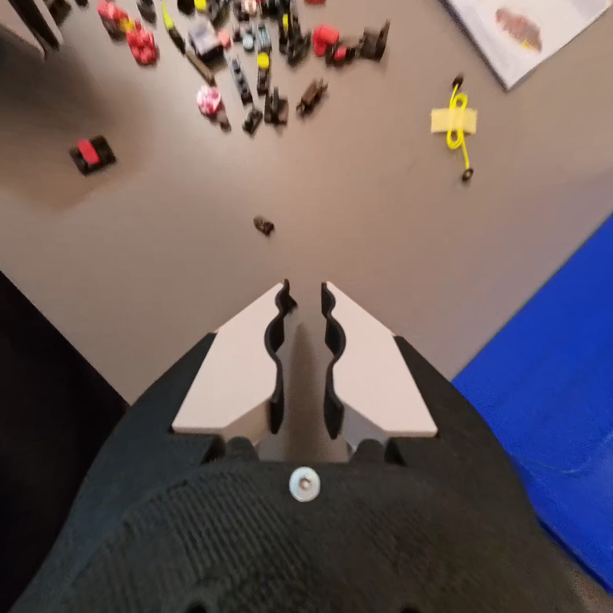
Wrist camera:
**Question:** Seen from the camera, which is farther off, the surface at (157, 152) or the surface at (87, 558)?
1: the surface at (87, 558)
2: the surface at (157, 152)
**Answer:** 2

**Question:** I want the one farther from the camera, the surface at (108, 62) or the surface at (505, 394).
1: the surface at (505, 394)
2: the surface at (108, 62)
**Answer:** 2

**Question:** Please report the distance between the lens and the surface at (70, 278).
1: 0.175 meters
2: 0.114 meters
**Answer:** 1

